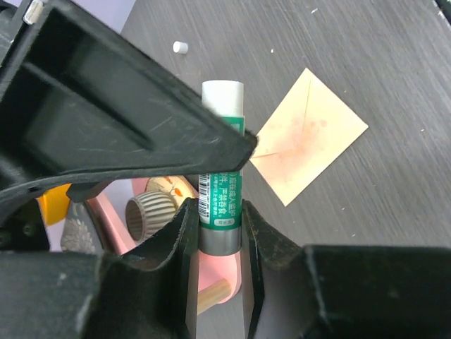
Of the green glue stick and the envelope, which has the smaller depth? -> The green glue stick.
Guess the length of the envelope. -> 15.7 cm.
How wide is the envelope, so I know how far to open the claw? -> 10.8 cm.
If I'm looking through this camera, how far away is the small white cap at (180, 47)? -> 52.1 cm.
